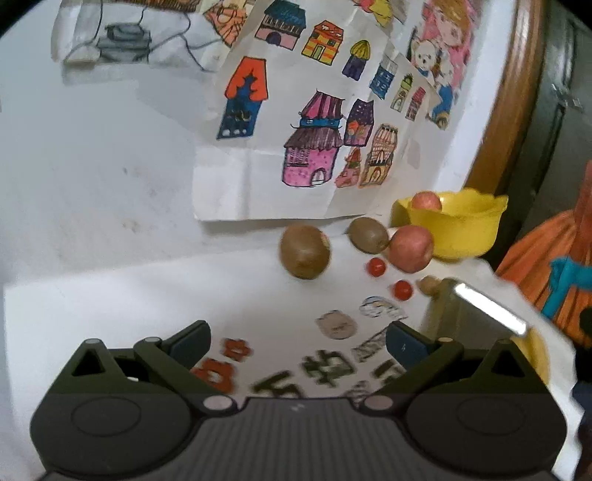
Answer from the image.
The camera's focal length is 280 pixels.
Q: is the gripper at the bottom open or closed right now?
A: open
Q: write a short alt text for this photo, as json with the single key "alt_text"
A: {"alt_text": "a black gripper reaching over a white surface with round fruit and a bowl, below a sheet of colourful house drawings"}
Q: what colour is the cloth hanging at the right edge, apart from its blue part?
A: orange
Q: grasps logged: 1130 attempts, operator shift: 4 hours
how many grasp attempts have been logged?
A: 1130 attempts
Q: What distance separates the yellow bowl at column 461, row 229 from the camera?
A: approx. 386 mm
